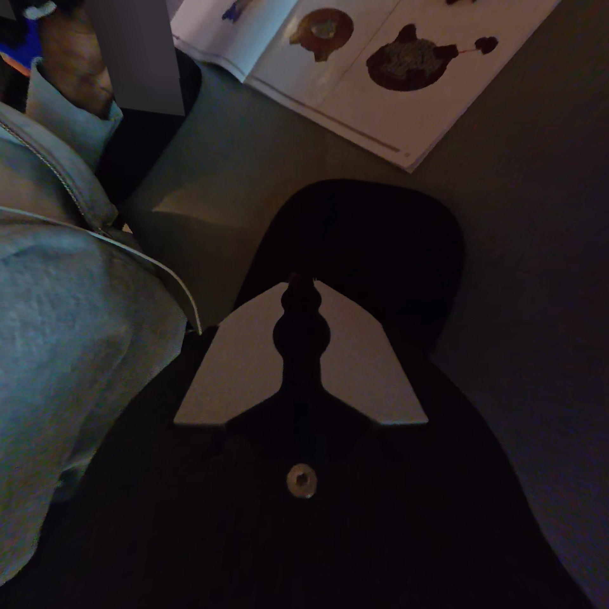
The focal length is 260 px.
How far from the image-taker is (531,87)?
0.139 meters

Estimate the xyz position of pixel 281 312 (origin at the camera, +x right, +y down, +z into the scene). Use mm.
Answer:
(-9, 3, 102)

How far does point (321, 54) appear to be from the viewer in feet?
0.678

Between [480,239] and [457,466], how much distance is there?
12.4cm

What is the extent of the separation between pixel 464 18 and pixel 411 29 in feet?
0.108

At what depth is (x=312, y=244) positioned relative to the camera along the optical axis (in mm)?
162

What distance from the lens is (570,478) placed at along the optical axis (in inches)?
4.26

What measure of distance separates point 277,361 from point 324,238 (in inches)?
3.99

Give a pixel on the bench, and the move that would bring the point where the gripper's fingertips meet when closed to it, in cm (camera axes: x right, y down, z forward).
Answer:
[527,263], offset (11.2, -1.0, -1.6)

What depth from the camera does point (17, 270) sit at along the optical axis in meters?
0.142

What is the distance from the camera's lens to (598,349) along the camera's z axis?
4.38 inches

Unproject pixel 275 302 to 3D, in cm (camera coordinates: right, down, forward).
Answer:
(-1.2, -0.1, 10.8)

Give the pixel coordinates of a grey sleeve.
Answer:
(66, 313)

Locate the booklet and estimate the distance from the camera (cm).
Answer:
(346, 99), 18.9 cm

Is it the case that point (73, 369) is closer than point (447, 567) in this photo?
No

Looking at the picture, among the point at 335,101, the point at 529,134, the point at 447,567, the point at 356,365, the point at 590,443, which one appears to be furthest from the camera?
the point at 335,101

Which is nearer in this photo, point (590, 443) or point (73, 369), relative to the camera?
point (590, 443)

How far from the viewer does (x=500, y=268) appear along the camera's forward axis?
132mm

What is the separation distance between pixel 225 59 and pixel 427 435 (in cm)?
33.9

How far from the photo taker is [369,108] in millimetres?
180
